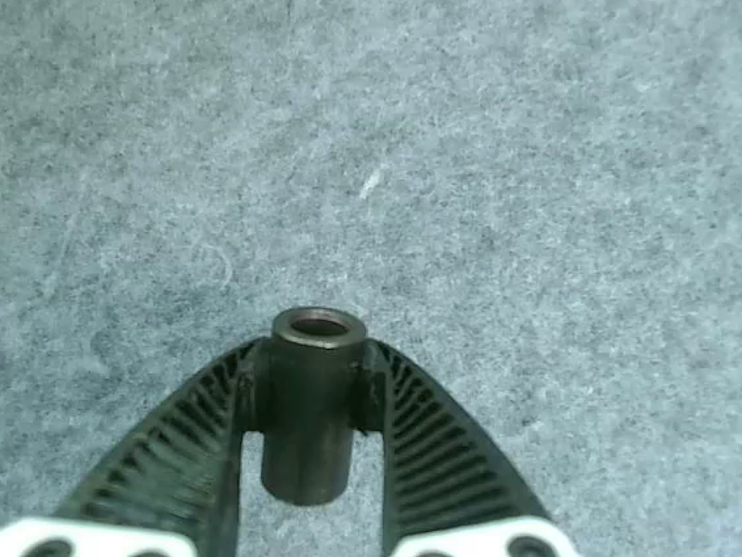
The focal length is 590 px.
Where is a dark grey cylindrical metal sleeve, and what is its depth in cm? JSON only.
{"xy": [315, 347], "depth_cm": 10.7}
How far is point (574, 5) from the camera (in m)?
0.190
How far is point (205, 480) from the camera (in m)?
0.084
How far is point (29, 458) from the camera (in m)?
0.194
